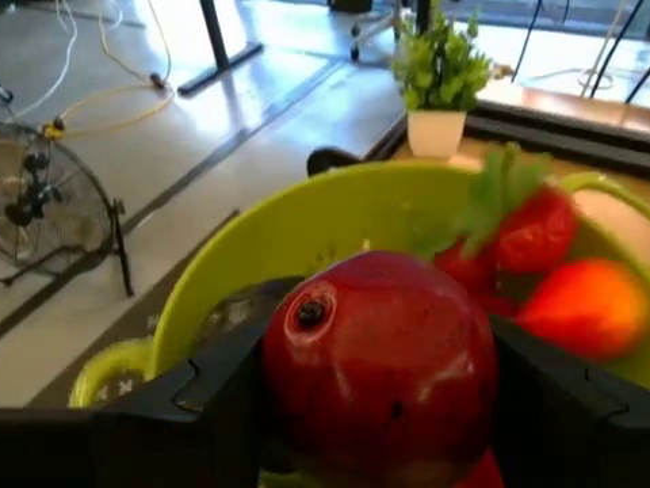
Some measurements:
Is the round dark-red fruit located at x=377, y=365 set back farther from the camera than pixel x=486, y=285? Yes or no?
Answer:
No
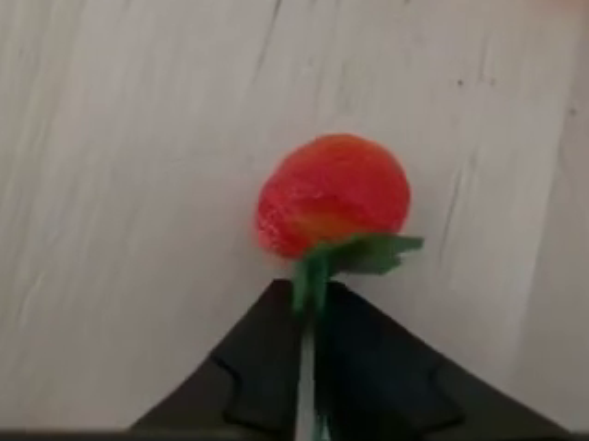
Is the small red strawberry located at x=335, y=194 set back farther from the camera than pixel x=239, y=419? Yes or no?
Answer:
Yes
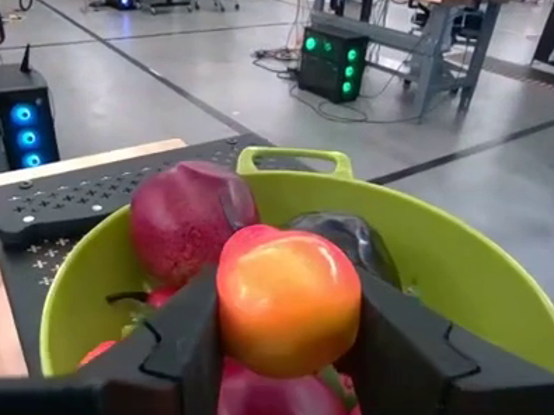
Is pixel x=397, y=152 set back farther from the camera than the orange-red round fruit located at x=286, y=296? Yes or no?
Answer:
Yes
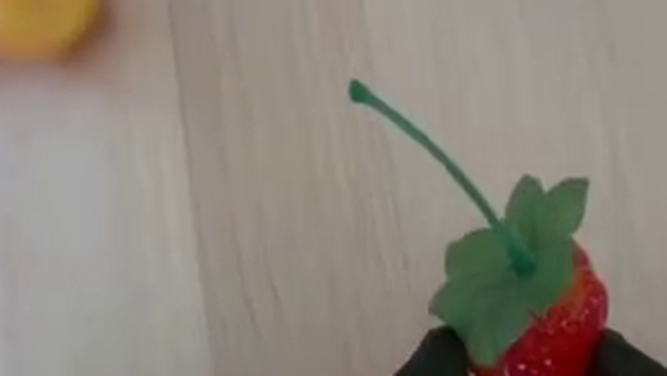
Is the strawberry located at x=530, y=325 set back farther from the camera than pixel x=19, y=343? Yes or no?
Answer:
No
